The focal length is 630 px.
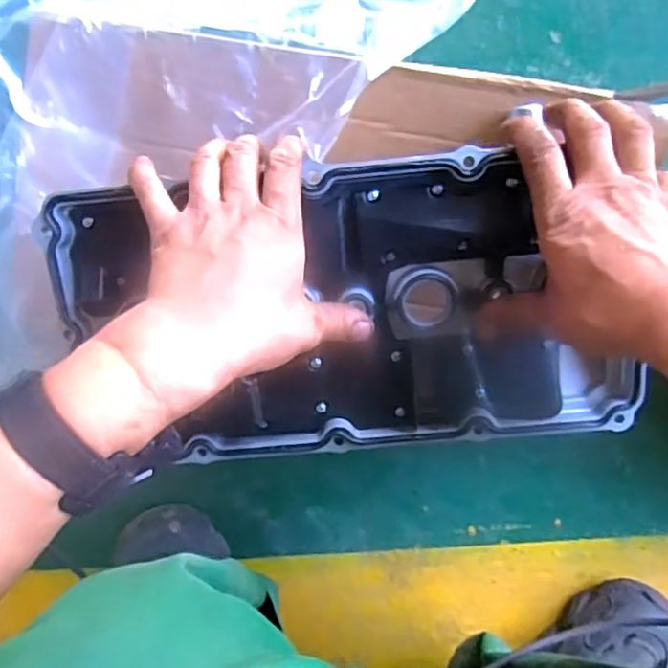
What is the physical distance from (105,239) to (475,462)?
35.3cm

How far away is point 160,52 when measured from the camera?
1.377ft

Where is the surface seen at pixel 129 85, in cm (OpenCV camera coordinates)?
(-14.0, -17.0, 43.2)

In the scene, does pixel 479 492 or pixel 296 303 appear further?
pixel 479 492

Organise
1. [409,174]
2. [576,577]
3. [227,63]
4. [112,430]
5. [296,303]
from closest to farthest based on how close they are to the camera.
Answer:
[112,430] → [296,303] → [409,174] → [227,63] → [576,577]

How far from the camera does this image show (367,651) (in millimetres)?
578

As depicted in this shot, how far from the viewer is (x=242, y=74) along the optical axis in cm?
42.3

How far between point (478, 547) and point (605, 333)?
304 mm

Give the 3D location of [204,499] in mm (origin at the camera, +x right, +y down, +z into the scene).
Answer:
(-123, 156, 597)

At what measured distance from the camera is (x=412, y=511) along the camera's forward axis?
56.3 centimetres

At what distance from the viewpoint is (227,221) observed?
34.0 cm

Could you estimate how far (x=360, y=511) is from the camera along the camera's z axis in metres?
0.569

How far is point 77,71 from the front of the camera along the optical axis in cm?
42.7

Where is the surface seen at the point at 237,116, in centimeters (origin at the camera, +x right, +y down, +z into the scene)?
(-6.6, -14.9, 43.1)

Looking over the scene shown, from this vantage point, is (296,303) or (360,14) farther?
(360,14)

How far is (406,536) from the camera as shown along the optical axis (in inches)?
22.21

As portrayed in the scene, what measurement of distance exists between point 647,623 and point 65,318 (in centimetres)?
49.9

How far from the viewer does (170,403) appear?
0.945 feet

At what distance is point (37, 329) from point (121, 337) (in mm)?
190

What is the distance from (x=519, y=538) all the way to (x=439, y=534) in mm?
69

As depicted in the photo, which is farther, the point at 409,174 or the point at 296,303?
the point at 409,174

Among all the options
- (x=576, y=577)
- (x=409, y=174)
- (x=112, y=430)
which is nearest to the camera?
(x=112, y=430)

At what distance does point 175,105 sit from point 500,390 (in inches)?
11.39
